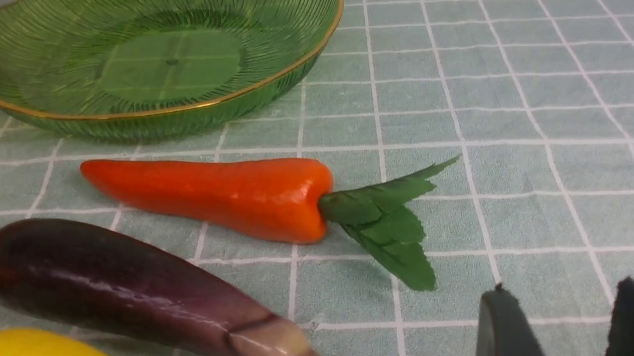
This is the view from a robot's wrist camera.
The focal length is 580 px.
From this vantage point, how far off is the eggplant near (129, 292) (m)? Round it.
0.23 meters
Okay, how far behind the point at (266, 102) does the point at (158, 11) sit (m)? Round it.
0.11 meters
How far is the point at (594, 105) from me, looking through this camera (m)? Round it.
0.36 meters
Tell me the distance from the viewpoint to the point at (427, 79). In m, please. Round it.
0.40 meters
